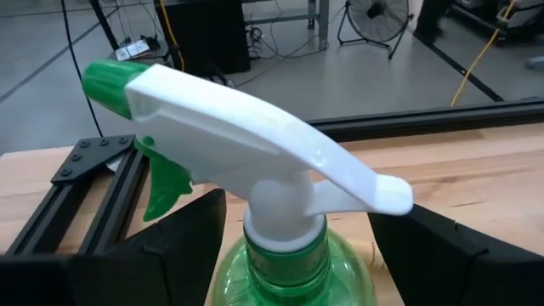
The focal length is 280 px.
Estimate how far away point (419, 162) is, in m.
0.267
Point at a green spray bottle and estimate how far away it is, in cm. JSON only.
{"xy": [218, 137], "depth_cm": 7.1}
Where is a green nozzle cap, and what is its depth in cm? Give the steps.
Pixel: (108, 76)
Endpoints: (104, 105), (119, 62)
Size in pixels = √((119 - 104)² + (105 - 62)²) = 46 px
Actual size ≈ 1.3 cm
Depth = focal length · actual size / size in pixels = 280 · 1.3 / 46 = 7.9 cm
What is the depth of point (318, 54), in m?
2.476
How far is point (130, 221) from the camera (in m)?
0.237
